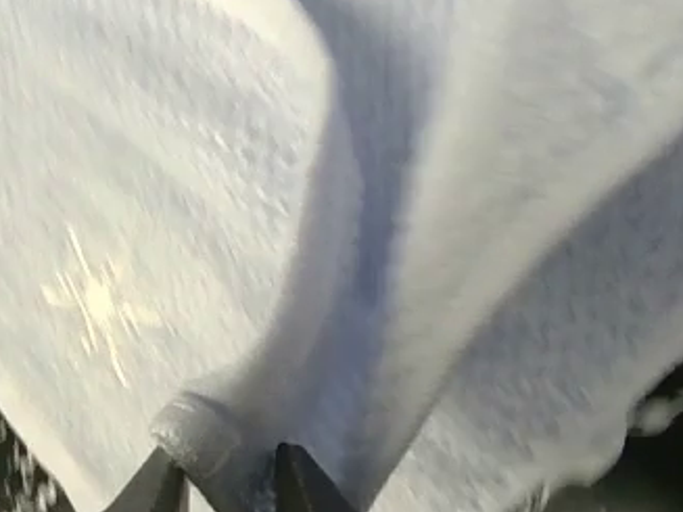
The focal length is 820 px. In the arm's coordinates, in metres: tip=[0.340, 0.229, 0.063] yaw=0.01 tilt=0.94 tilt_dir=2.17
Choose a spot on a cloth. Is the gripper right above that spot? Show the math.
Cloth: at (368, 151)
Going straight down, the gripper lands at: (230, 460)
Error right in the picture ≈ 0.004 m
Error up in the picture ≈ 0.059 m
Picture right, in the arm's axes = (cos(yaw), sin(yaw)) = (cos(0.01), sin(0.01)) = (1.000, 0.010)
Picture up, in the arm's axes = (-sin(yaw), cos(yaw)) = (-0.010, 1.000)
Move = error right × picture right + error up × picture up = 0.004 × (1.000, 0.010) + 0.059 × (-0.010, 1.000) = (0.003, 0.059) m
Target = tip + move = (0.340, 0.229) + (0.003, 0.059) = (0.343, 0.288) m
Distance to move = √(0.003² + 0.059²) = 0.059 m
Lined up (within 0.02 m)? 0.059 ≥ 0.02, so no
